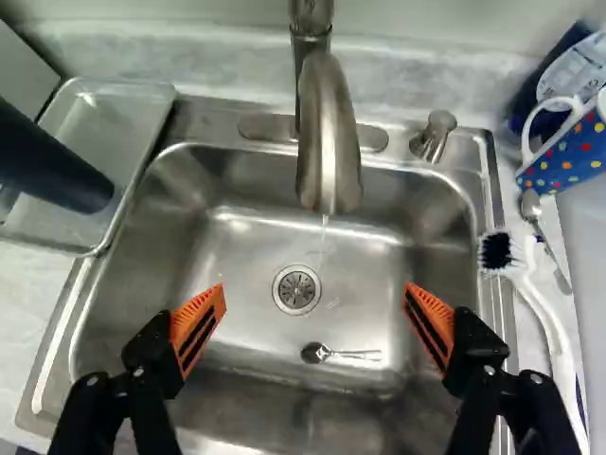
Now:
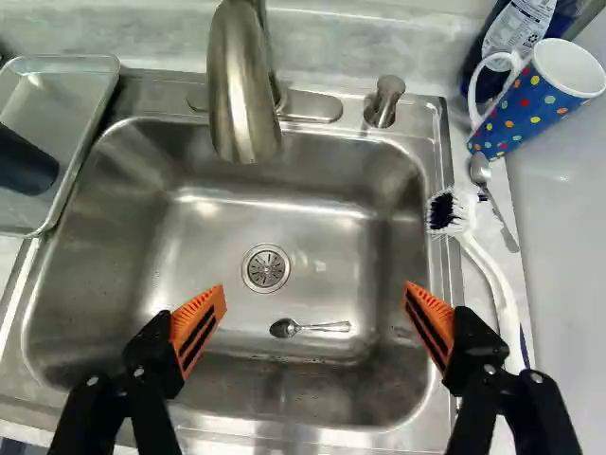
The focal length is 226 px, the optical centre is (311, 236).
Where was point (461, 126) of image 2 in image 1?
[508, 159]
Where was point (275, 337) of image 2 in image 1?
[305, 362]
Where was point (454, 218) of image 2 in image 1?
[512, 260]
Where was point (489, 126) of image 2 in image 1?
[543, 165]
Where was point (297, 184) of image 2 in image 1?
hidden
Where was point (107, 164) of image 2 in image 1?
[157, 185]
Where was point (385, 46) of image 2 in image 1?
[436, 81]
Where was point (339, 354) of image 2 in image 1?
[372, 384]
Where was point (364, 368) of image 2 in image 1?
[398, 402]
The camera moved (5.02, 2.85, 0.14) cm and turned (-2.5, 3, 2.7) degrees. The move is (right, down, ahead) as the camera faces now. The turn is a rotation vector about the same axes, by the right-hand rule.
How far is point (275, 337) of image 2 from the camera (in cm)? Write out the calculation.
Match in image 1: (305, 362)
Lens distortion: small
With the camera's turn undone = (305, 362) rotated by (2.5, -3, -2.7) degrees = (299, 350)
Shift in x = 299 - 275 = 24 px
Pixels from centre = 299 - 311 = -12 px
Depth = (focal length * move right - pixels from centre * move ahead) / shift = (226 * 5.02 - (-12) * 0.14) / 24 = (1134.52 - (-1.68)) / 24 = 1136.2 / 24 = 47.3 cm
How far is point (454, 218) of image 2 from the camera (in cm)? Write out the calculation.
Match in image 1: (512, 260)
Lens distortion: small
With the camera's turn undone = (512, 260) rotated by (2.5, -3, -2.7) degrees = (492, 240)
Shift in x = 492 - 454 = 38 px
Pixels from centre = 492 - 311 = 181 px
Depth = (focal length * move right - pixels from centre * move ahead) / shift = (226 * 5.02 - 181 * 0.14) / 38 = (1134.52 - 25.34) / 38 = 1109.18 / 38 = 29.2 cm
